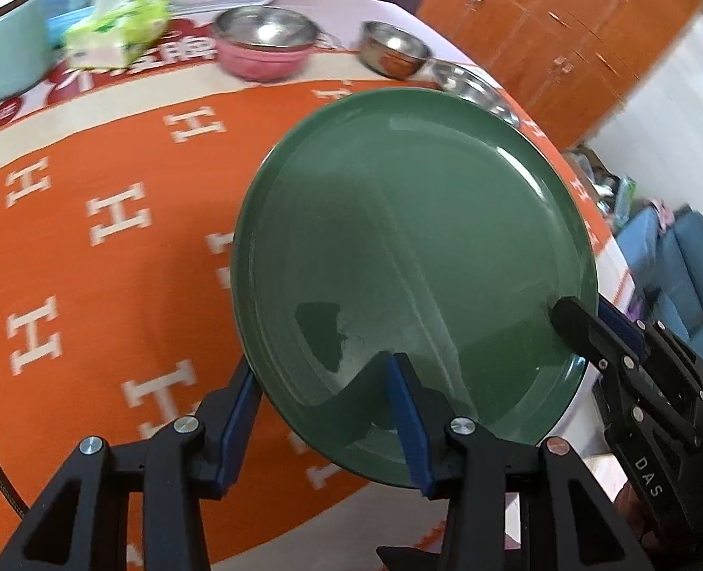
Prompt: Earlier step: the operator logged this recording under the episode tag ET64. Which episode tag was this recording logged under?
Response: The recording was logged under episode tag ET64.

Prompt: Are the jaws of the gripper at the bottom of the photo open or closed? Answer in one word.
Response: Open

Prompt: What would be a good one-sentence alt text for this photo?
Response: Black gripper fingers reach around a round green plate above a table with an orange, H-patterned cover.

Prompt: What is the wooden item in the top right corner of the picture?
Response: It is a brown wooden cabinet with doors.

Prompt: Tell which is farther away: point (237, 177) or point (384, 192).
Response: point (237, 177)

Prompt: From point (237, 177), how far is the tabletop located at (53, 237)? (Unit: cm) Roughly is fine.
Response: 16

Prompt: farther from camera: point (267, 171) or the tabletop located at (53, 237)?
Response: tabletop located at (53, 237)

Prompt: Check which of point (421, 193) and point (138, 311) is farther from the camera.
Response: point (138, 311)

